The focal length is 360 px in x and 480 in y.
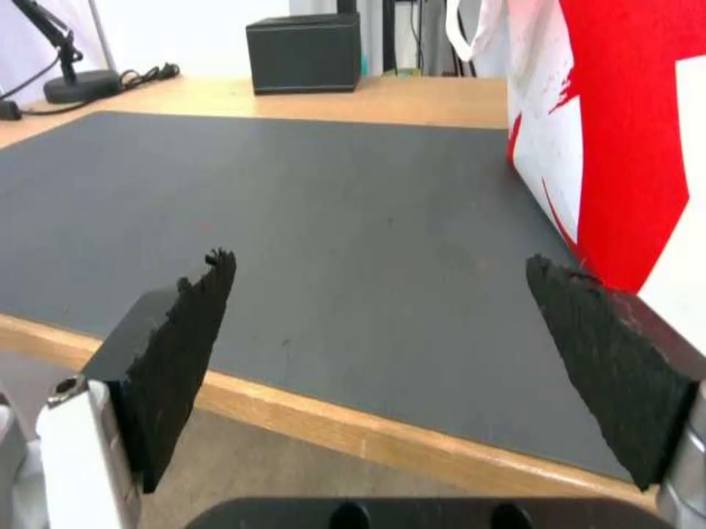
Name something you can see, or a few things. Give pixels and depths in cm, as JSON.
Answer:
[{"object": "bag", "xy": [626, 110], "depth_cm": 20.3}]

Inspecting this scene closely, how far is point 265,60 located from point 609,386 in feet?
2.31

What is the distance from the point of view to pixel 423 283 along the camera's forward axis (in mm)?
286

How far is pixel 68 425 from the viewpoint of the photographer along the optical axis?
7.1cm

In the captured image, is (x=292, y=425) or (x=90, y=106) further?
(x=90, y=106)

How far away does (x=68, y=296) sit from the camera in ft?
1.00

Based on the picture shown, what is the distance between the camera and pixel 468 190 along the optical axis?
0.39m

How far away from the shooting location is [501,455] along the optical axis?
0.613 feet

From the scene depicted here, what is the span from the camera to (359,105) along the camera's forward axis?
2.061 feet

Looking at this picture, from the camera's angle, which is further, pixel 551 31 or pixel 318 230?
pixel 318 230

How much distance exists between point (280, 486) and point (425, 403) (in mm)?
1027

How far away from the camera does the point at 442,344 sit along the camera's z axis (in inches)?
9.49

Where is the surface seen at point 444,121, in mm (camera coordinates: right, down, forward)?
(137, -157, 543)

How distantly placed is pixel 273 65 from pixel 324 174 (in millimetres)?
339

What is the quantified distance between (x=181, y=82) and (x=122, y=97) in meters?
0.12

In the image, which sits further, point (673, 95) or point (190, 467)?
point (190, 467)

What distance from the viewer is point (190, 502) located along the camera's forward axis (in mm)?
1071

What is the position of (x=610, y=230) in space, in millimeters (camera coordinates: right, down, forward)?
(162, -13, 225)
